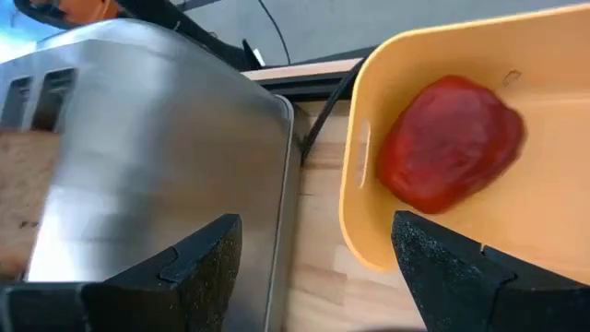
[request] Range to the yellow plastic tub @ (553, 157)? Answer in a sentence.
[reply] That's 7.7 in.
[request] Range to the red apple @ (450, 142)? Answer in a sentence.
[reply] That's 6.9 in.
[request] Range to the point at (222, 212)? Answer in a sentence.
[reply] That's 7.9 in.
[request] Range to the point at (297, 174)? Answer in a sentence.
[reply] That's 10.9 in.
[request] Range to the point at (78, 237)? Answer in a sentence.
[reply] That's 5.8 in.
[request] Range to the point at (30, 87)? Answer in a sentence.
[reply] That's 7.1 in.
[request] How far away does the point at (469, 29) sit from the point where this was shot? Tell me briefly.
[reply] 6.6 in.
